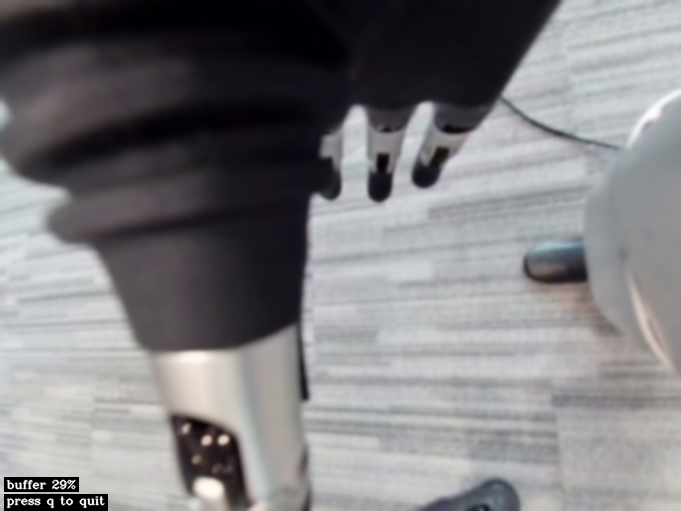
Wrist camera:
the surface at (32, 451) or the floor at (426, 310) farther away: The surface at (32, 451).
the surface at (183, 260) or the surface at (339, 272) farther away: The surface at (339, 272).
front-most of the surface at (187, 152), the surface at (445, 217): The surface at (187, 152).
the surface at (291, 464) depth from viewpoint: 0.062 meters.
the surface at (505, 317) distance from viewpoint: 0.518 meters.
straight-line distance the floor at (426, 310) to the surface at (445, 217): 0.167 meters.
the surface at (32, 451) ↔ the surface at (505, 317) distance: 1.138 meters.
